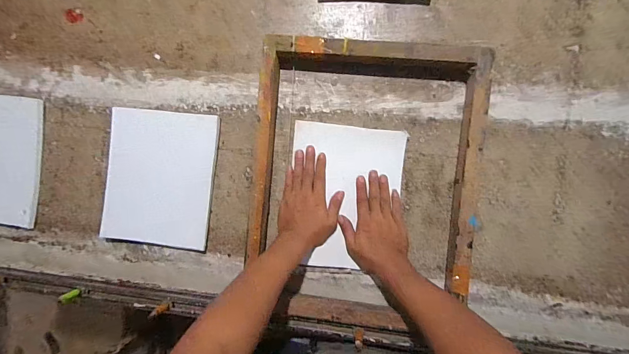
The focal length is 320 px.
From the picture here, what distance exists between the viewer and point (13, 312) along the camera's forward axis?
1440 millimetres

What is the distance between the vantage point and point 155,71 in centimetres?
65.1

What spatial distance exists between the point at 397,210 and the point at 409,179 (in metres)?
0.065

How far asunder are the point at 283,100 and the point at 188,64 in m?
0.207

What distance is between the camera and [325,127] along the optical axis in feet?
1.968

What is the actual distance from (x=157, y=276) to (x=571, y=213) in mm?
793

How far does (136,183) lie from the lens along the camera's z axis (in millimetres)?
647

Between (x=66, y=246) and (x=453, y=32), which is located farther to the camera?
(x=66, y=246)

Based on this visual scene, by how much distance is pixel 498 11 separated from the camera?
1.863 feet

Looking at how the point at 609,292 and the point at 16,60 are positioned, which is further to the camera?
the point at 16,60

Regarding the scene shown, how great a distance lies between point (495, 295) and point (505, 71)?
0.409 meters

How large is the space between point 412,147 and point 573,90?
28.8cm

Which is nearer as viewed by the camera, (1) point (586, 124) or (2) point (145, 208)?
(1) point (586, 124)

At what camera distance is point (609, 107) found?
1.818ft

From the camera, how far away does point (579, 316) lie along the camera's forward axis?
1.856 feet

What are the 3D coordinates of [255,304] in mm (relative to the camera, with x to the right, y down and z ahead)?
(-83, 178, 447)

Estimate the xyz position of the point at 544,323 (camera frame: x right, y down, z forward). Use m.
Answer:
(0.411, 0.262, 0.572)

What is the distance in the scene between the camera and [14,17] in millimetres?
670

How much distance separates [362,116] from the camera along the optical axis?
0.612m

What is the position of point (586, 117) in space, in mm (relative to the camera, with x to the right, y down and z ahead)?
(473, -104, 557)

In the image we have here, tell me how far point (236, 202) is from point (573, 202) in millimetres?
618
